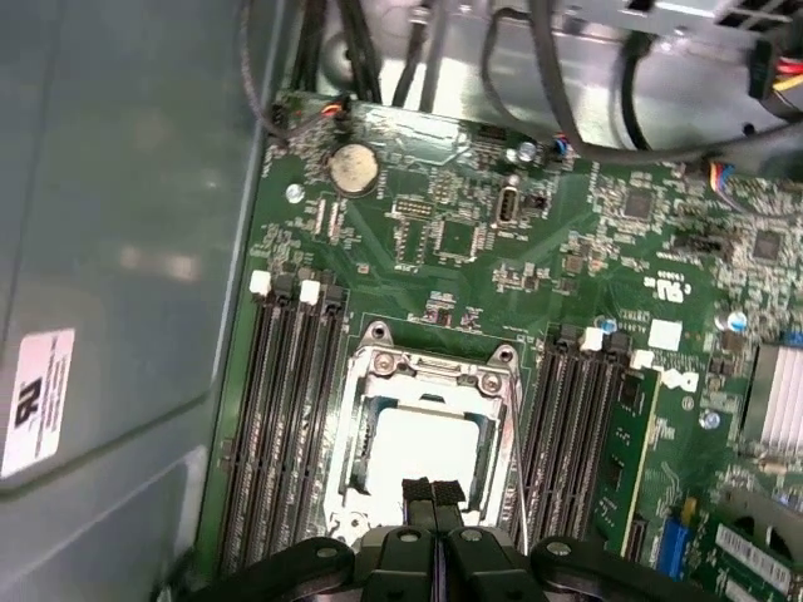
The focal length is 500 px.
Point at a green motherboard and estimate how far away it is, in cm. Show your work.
Location: (467, 237)
Edges: (232, 338), (758, 362)
Size in pixels = sqrt((758 - 232)^2 + (362 - 338)^2) = 527 px
True size ≈ 22.9 cm
Distance = focal length * true size / size in pixels = 500 * 22.9 / 527 = 21.7 cm
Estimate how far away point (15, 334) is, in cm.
9.7
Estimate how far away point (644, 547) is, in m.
0.217
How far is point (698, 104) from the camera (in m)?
0.224
